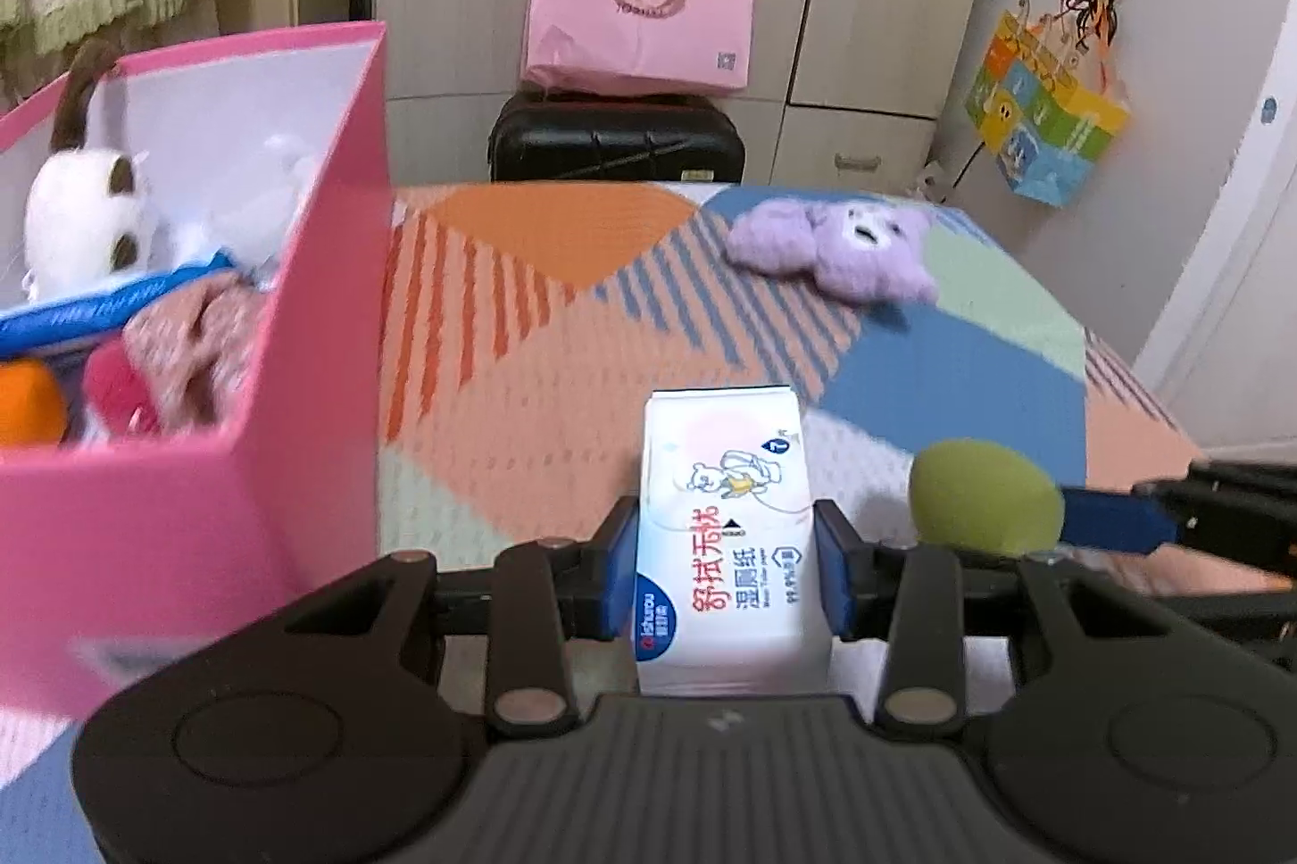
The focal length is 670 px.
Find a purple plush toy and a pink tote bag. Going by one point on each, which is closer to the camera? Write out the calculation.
Purple plush toy: at (860, 252), depth: about 31.4 cm
Pink tote bag: at (642, 6), depth: about 82.2 cm
Comparison: 31.4 < 82.2
Answer: purple plush toy
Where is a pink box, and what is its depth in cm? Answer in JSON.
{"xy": [240, 530], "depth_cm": 8.0}
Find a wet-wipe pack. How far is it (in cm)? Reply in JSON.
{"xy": [726, 590], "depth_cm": 13.4}
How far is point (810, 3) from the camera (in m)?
1.00
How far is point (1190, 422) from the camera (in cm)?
91.6
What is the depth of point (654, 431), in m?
0.17
